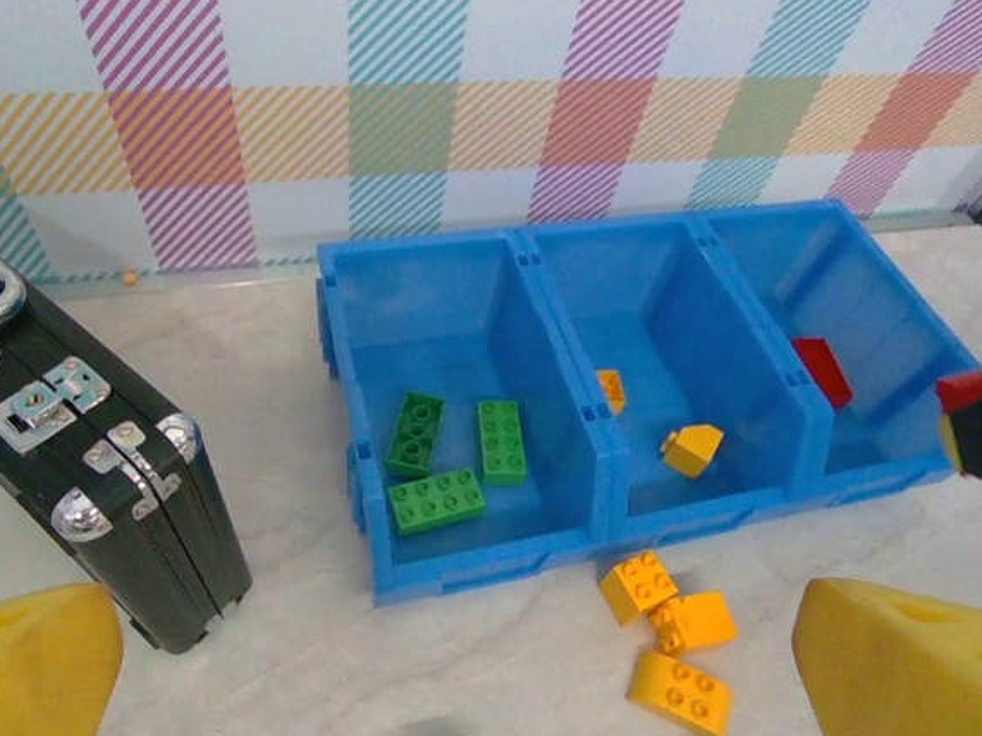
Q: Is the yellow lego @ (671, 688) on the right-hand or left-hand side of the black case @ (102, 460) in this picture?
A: Right
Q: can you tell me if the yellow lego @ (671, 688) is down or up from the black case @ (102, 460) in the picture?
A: Down
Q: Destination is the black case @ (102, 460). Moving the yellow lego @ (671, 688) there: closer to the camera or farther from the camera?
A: Closer
